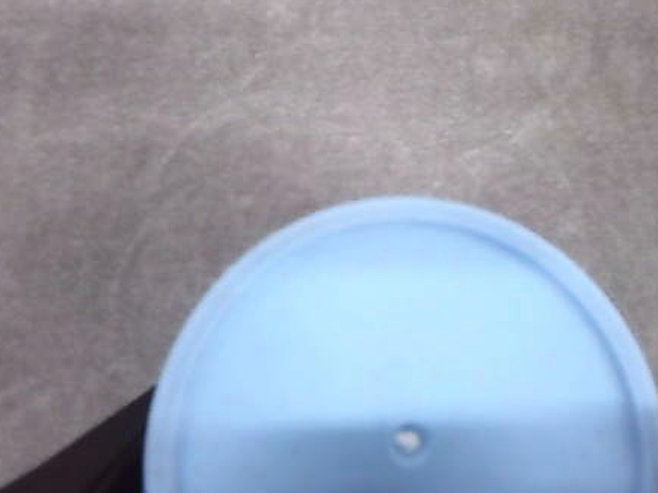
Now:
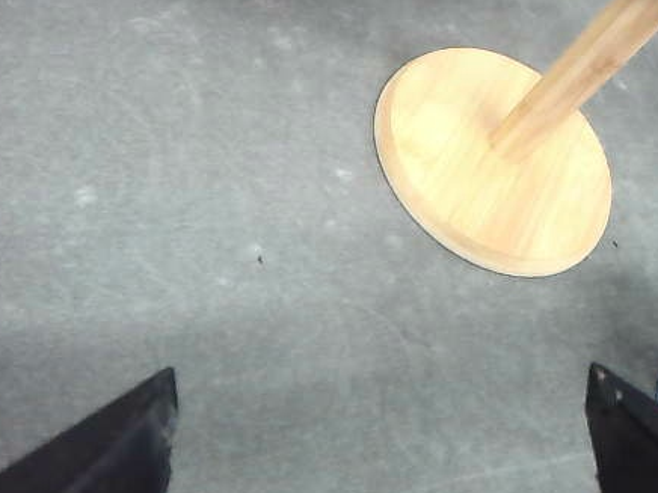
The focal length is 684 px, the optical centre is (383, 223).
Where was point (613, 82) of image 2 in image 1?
out of view
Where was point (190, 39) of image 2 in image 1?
[559, 179]
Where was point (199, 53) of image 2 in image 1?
[575, 206]
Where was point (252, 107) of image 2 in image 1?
out of view
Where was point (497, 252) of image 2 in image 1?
out of view
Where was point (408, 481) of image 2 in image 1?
out of view
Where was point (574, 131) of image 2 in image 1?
out of view
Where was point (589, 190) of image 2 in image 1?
out of view
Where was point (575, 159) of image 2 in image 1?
out of view
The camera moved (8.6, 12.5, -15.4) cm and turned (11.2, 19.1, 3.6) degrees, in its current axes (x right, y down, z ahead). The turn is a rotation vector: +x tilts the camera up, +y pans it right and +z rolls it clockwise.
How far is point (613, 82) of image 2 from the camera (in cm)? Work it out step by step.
Same point in image 1: out of view, so can't triangulate
Depth ≈ 49.5 cm
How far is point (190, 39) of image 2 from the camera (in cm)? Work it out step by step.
Same point in image 1: (559, 179)
Lens distortion: small
Without the rotation = (559, 179) rotated by (-11.2, -19.1, -3.6) degrees = (328, 310)
Parallax in y = 310 - 39 = 271 px
Pixels from centre = 310 - 223 = 87 px
Depth = (focal length * move down - pixels from centre * move ahead) / parallax = (684 * 12.5 - 87 * (-15.4)) / 271 = (8550 - (-1339.8)) / 271 = 9889.8 / 271 = 36.5 cm
